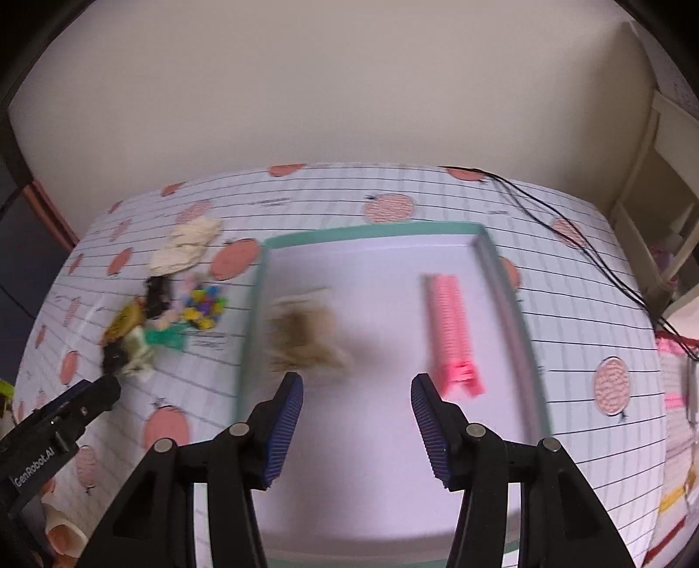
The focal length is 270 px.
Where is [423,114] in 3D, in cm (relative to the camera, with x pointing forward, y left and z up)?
(32.8, -10.7, 30.1)

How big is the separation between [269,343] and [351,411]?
8.1 cm

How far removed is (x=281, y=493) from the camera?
0.163m

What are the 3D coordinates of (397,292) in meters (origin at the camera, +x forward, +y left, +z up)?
(0.245, -0.040, 0.014)

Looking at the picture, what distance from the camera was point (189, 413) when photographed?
0.202m

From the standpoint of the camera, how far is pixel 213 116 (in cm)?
35.3

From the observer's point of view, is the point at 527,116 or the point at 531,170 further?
the point at 531,170

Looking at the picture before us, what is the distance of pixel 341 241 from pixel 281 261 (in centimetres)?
6.9

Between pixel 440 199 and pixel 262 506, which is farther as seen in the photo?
pixel 440 199

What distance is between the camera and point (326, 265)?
10.61 inches

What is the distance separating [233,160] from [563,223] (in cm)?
57.0

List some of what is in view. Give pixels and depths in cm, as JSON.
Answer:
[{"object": "table", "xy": [568, 350], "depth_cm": 19.6}, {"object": "pink comb-like clip", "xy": [450, 328], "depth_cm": 19.5}, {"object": "green-rimmed tray", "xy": [367, 234], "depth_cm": 26.4}]

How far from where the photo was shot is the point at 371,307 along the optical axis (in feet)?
0.786

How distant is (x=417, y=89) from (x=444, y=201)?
0.191m

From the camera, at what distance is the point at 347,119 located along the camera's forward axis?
35.3 cm

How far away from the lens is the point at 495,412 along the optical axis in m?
0.179

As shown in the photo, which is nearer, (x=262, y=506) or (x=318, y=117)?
(x=262, y=506)

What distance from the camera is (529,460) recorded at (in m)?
0.060
